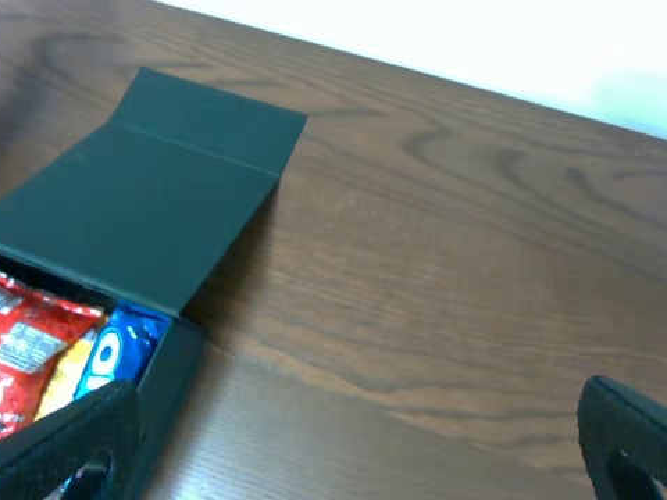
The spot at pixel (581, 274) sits 413 millimeters from the camera.
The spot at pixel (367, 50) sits 505 millimeters from the camera.
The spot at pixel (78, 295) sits 426 millimeters from the camera.
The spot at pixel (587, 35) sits 402 millimeters from the camera.
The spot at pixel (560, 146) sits 456 millimeters from the camera.
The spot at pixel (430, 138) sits 467 millimeters from the camera.
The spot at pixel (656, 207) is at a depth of 430 millimeters.
